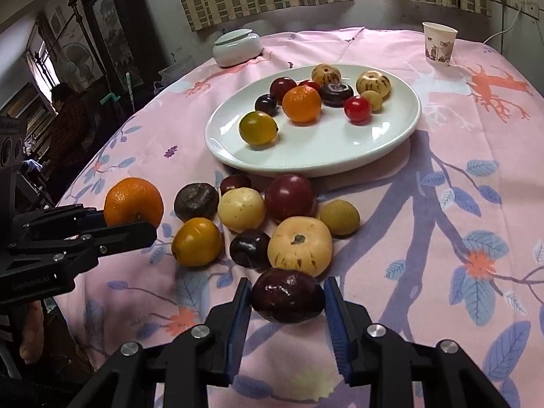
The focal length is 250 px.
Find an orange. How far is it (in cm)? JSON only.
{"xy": [132, 199], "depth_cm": 13.5}
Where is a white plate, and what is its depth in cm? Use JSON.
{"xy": [327, 147], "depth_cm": 24.4}
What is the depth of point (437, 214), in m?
0.175
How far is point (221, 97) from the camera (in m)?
0.408
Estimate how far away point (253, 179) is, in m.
0.241
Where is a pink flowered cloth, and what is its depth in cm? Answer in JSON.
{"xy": [481, 241], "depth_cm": 14.8}
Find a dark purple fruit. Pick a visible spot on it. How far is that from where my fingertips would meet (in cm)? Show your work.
Where the fingertips would meet: pixel (291, 290), depth ≈ 12.9 cm
Dark purple fruit: pixel (282, 296), depth ≈ 10.6 cm
Forward = object depth - fingertip depth = 10.6 - 12.9 = -2.3 cm
Right of the fingertips ≈ -0.4 cm
Down from the fingertips ≈ -0.4 cm
Distance = √(forward² + right² + down²) = √((-2.3)² + (-0.4)² + (-0.4)²) = 2.4 cm
